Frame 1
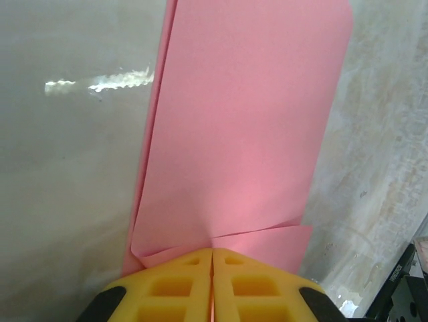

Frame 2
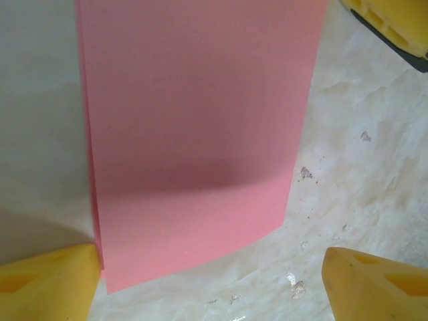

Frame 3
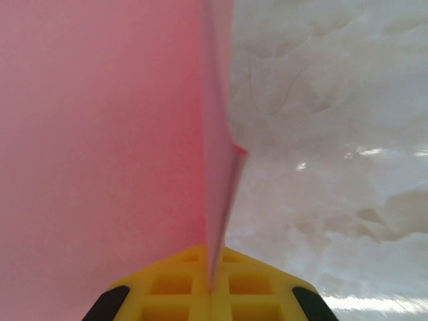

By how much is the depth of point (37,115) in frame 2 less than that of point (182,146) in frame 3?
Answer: 4 inches.
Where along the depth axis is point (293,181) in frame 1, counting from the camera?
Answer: 5 inches.
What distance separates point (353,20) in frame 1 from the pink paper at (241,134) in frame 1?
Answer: 3 inches.
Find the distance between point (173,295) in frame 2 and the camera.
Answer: 5 inches.
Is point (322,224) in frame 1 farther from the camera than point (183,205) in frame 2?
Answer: Yes.
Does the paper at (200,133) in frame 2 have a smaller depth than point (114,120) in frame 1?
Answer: No.
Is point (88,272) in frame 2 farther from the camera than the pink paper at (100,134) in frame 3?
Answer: No.
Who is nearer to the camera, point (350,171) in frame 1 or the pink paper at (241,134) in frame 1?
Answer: The pink paper at (241,134) in frame 1.
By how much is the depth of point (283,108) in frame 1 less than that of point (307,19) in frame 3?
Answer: 2 inches.
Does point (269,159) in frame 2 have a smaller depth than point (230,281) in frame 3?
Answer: No.
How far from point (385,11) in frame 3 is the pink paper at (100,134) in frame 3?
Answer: 8 inches.
